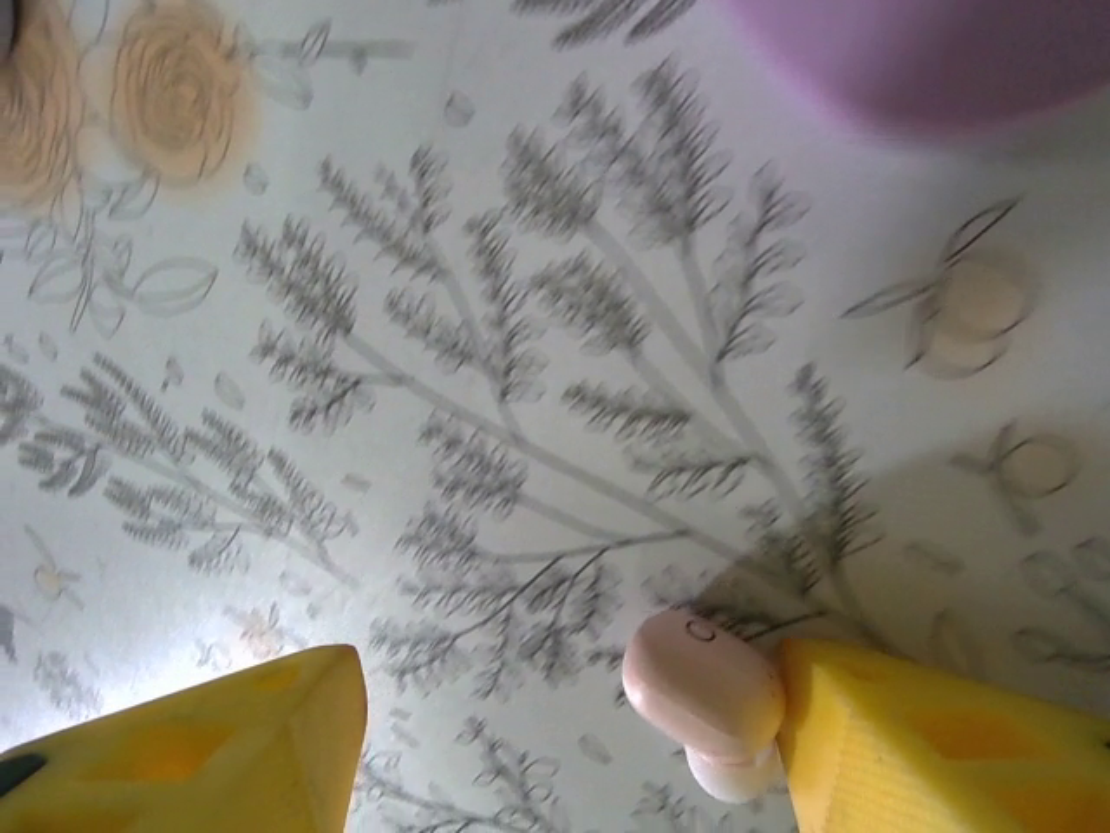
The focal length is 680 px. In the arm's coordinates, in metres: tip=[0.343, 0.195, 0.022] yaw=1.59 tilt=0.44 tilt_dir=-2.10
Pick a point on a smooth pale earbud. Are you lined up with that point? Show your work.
Smooth pale earbud: pixel (699, 684)
Going straight down, the gripper lands at: (594, 634)
Error right in the picture ≈ 0.018 m
Error up in the picture ≈ 0.003 m
Picture right, in the arm's axes = (cos(yaw), sin(yaw)) = (cos(1.59), sin(1.59)) = (-0.019, 1.000)
Picture up, in the arm's axes = (-sin(yaw), cos(yaw)) = (-1.000, -0.019)
Move = error right * picture right + error up * picture up = 0.018 * (-0.019, 1.000) + 0.003 * (-1.000, -0.019) = (-0.003, 0.018) m
New position = tip + move = (0.343, 0.195) + (-0.003, 0.018) = (0.340, 0.213) m
Distance to move = sqrt((-0.003)^2 + 0.018^2) = 0.018 m
Lined up (within 0.02 m)? 0.018 < 0.02, so yes
